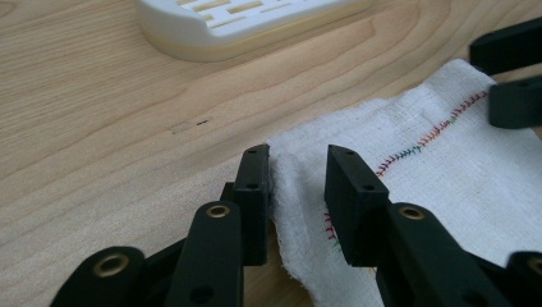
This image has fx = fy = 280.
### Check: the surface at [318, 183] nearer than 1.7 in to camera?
nope

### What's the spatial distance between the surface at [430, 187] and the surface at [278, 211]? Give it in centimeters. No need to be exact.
6

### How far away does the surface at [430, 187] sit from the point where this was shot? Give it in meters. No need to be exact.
0.10

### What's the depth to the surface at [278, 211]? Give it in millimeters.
90

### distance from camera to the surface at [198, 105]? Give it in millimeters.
129

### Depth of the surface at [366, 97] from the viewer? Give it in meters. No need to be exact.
0.15

